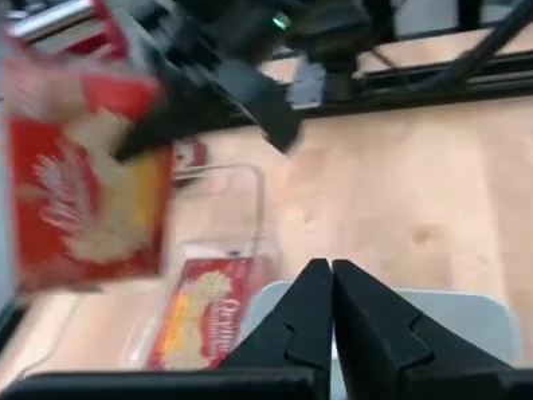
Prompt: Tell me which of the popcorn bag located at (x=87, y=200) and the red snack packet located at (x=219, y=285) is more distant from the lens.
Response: The red snack packet

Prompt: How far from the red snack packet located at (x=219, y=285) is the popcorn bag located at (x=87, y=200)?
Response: ~186 mm

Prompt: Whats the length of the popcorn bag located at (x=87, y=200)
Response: ~146 mm

